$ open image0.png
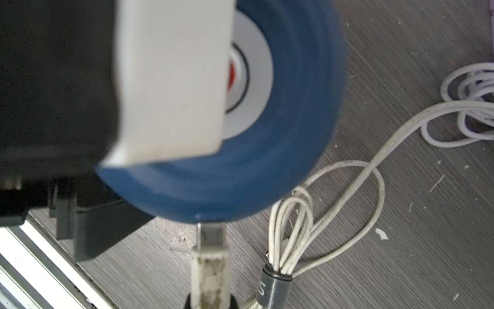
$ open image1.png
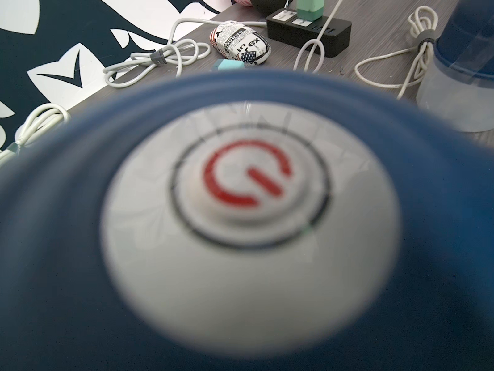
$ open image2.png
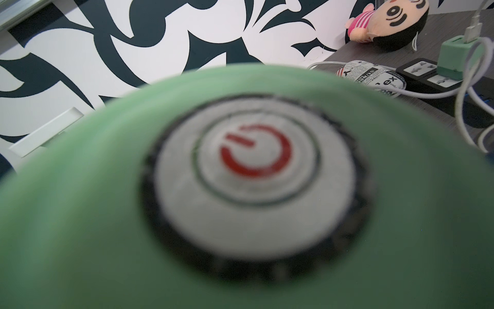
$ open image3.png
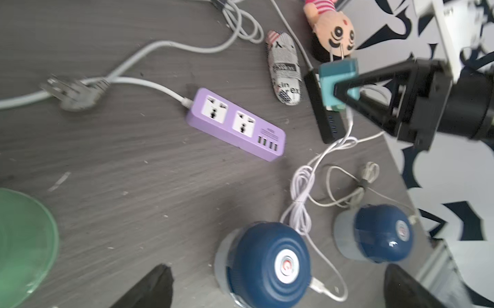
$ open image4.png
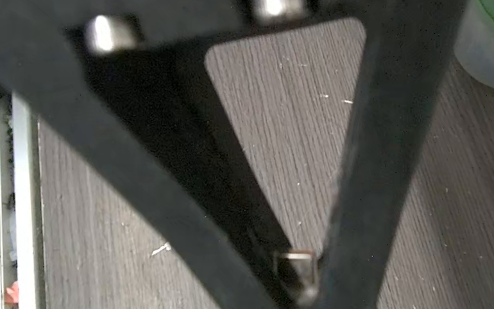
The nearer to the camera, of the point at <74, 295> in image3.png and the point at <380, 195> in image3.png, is the point at <74, 295> in image3.png.
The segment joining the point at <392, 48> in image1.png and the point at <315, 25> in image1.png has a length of 12 cm.
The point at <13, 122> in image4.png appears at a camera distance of 31 cm.
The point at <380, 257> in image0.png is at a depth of 24 cm.
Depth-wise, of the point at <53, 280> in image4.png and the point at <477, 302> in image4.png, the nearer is the point at <477, 302> in image4.png.
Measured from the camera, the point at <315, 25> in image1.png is 33 cm away.
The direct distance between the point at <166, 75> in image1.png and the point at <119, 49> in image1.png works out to 17 cm.
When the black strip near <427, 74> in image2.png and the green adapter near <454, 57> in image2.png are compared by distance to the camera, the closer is the green adapter.
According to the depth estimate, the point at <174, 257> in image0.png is 23 cm from the camera.
